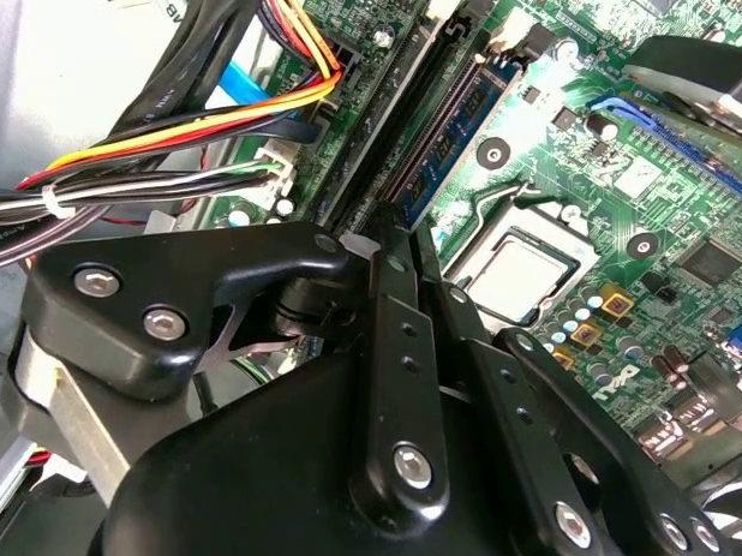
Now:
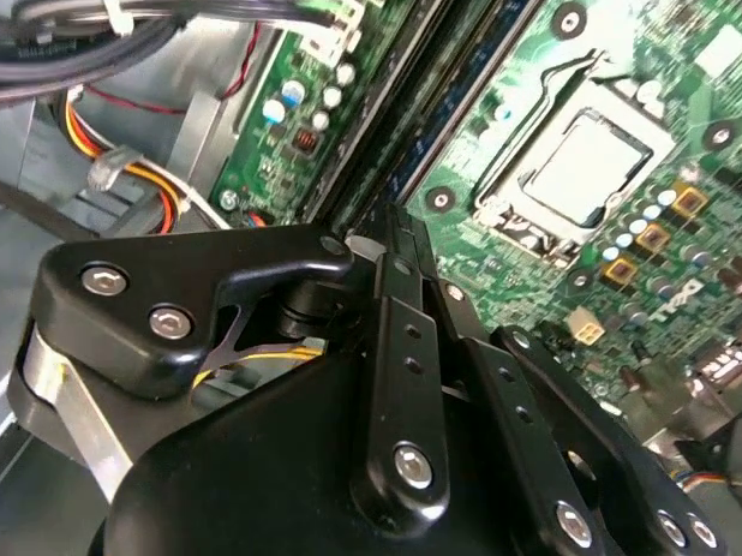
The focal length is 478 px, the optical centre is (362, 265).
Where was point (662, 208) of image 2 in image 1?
[591, 310]
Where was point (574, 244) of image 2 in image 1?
hidden
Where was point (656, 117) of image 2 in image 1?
[580, 233]
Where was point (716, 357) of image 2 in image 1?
[656, 432]
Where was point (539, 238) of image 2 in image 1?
hidden
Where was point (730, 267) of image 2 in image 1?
[663, 355]
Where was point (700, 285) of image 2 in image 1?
[637, 369]
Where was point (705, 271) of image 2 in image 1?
[640, 359]
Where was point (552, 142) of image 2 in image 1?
[484, 256]
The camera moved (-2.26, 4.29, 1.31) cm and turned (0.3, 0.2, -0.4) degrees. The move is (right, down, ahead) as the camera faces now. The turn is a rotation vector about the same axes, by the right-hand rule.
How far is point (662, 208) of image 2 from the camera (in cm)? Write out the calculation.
In image 1: (591, 310)
Lens distortion: small
Corrected for the turn = (591, 310) rotated by (-0.3, -0.2, 0.4) degrees = (589, 314)
Disparity in y = 314 - 208 = 106 px
Pixels from centre = 314 - 265 = 49 px
Depth = (focal length * move down - pixels from centre * move ahead) / disparity = (478 * 4.29 - 49 * 1.31) / 106 = (2050.62 - 64.19) / 106 = 1986.43 / 106 = 18.7 cm
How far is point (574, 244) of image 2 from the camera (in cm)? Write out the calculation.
In image 1: hidden, so can't triangulate
Depth ≈ 19.8 cm
